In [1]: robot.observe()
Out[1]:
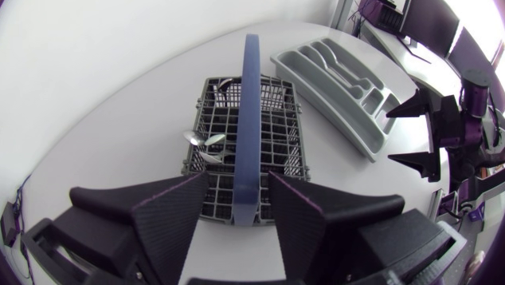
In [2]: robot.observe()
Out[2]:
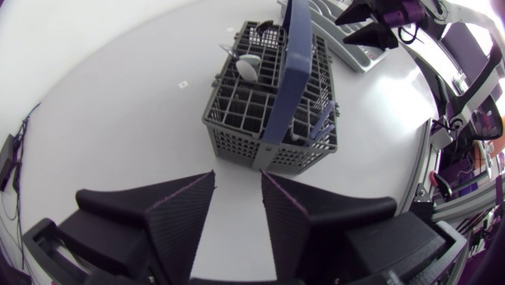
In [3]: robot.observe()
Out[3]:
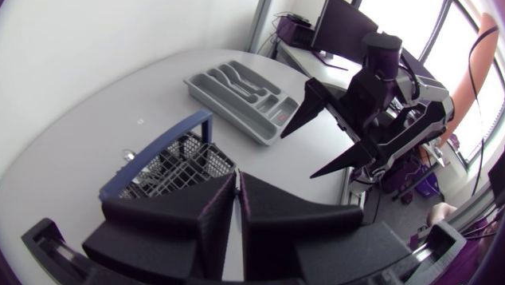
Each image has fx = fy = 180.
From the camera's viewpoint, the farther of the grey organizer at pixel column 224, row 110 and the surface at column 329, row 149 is the surface at column 329, row 149.
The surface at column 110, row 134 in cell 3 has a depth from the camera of 401 millimeters.
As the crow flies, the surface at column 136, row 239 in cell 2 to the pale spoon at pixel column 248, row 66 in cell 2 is 199 millimeters.
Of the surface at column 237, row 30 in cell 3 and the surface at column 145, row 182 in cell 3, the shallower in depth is the surface at column 145, row 182 in cell 3.
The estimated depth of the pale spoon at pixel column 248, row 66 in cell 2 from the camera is 196 millimeters.
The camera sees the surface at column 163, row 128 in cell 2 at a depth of 300 millimeters.
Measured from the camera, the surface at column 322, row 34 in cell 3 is 1042 millimeters away.
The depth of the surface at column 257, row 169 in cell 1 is 134 millimeters.
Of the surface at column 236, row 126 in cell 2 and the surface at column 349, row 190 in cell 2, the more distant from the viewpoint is the surface at column 349, row 190 in cell 2.
